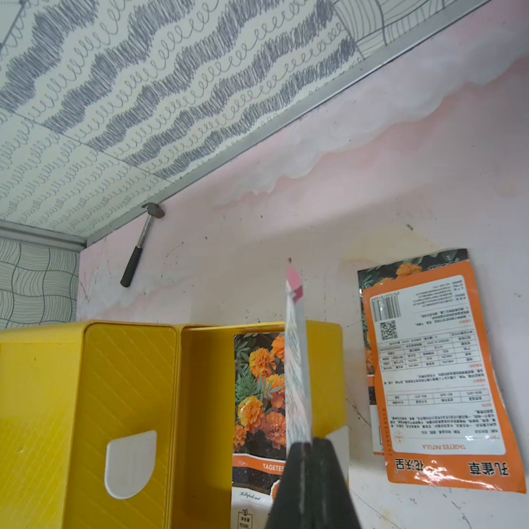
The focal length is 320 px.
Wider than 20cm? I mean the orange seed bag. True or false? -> False
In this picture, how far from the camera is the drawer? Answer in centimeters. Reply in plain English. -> The distance from the camera to the drawer comes out to 24.9cm.
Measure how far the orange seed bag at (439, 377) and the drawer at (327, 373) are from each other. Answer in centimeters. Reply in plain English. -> Straight-line distance, the orange seed bag to the drawer: 11.3cm.
